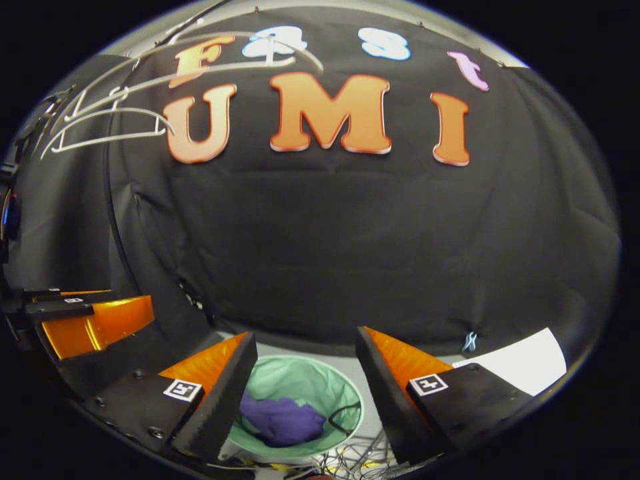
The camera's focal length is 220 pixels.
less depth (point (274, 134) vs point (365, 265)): point (274, 134)
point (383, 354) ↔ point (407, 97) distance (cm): 75.2
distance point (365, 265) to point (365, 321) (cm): 33.7
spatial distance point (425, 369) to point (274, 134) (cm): 67.0
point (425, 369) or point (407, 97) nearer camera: point (425, 369)
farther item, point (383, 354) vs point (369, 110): point (369, 110)
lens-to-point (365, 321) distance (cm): 86.9
